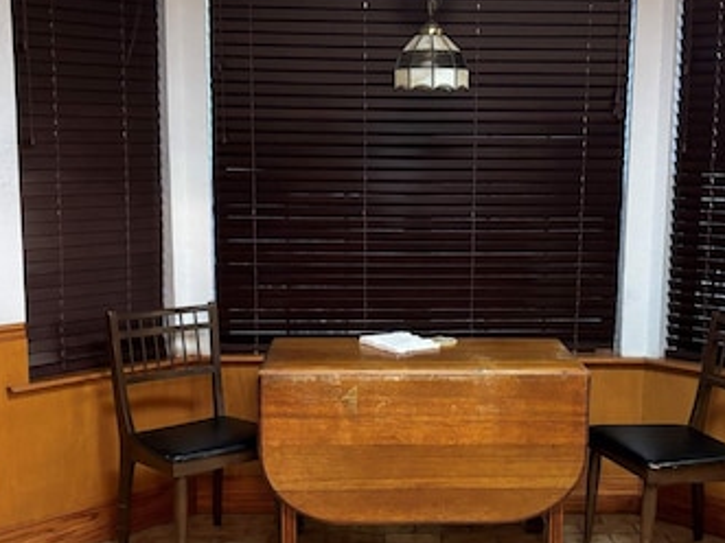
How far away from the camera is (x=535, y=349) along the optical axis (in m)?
3.51

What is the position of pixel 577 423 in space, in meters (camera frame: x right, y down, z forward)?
(0.69, 0.49, 3.18)

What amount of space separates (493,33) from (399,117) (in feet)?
1.54

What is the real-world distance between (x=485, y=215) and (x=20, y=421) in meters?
1.82

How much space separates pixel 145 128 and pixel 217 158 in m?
0.28

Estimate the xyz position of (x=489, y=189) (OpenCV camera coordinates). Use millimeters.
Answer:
(491, -315, 3891)

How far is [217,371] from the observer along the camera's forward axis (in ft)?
12.1

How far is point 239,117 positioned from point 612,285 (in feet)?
5.15

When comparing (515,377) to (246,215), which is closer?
(515,377)

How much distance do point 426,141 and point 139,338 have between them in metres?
1.29

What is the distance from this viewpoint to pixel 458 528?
374 centimetres

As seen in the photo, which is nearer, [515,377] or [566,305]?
[515,377]

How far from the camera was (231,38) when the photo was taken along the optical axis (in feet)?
12.6

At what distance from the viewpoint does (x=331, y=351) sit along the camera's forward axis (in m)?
3.45

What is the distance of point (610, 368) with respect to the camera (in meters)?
3.89

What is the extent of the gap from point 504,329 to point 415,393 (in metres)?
0.87

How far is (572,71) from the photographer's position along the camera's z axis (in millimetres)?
3835

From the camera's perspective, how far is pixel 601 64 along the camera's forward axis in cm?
383

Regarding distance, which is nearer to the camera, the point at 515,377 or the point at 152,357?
the point at 515,377

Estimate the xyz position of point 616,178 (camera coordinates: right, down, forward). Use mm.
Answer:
(983, -359, 3879)

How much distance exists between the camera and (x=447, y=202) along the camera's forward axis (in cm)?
390
